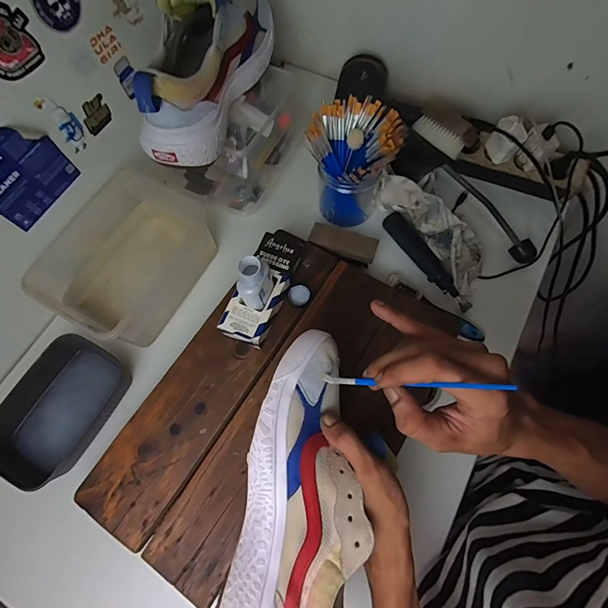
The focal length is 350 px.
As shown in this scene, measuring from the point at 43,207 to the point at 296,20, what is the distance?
510mm

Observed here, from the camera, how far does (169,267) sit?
0.486 metres

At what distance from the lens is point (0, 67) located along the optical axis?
1.102ft

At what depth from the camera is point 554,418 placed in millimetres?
301

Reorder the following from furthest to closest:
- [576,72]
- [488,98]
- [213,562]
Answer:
1. [488,98]
2. [576,72]
3. [213,562]

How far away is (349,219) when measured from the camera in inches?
21.66

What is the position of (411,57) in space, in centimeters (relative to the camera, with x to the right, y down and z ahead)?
(17.4, -39.7, 57.1)

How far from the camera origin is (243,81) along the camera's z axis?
0.479 metres

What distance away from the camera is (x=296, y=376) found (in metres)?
0.322

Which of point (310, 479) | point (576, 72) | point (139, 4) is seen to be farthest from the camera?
point (576, 72)

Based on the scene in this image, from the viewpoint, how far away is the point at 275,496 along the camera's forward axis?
298 millimetres

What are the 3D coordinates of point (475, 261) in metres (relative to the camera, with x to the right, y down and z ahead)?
(0.242, -0.061, 0.500)

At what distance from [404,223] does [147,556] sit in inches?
20.60

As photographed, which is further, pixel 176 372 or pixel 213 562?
pixel 176 372

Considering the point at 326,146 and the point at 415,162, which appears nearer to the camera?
the point at 326,146

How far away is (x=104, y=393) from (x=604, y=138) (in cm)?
88.6

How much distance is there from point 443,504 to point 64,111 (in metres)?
0.649

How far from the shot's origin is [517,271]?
507mm

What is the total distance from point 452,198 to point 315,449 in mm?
467

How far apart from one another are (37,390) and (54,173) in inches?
10.94

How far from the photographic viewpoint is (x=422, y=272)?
1.686 ft

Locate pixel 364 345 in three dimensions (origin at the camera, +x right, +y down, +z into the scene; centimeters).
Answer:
(7.6, 5.2, 44.6)

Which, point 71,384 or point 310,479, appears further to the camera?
point 71,384
